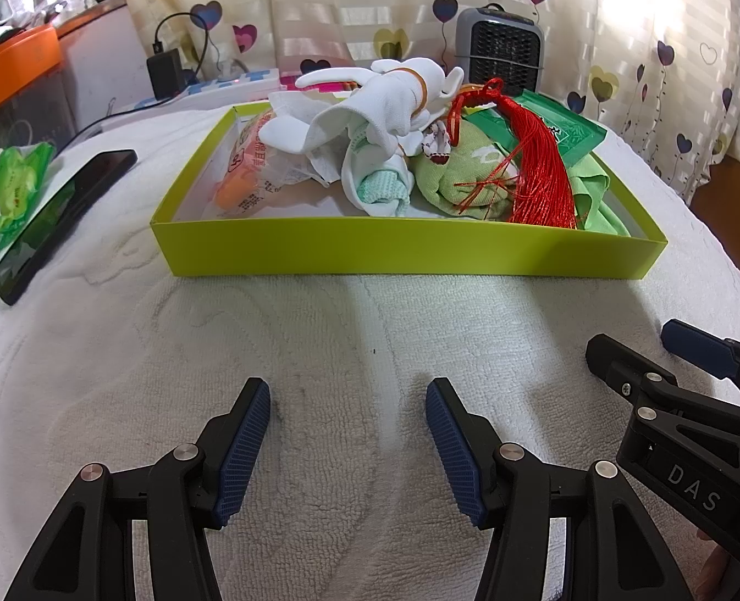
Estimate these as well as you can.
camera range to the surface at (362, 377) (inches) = 5
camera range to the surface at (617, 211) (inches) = 7
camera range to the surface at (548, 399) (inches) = 5
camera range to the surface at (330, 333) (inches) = 5
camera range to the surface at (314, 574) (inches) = 3
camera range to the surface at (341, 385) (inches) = 5
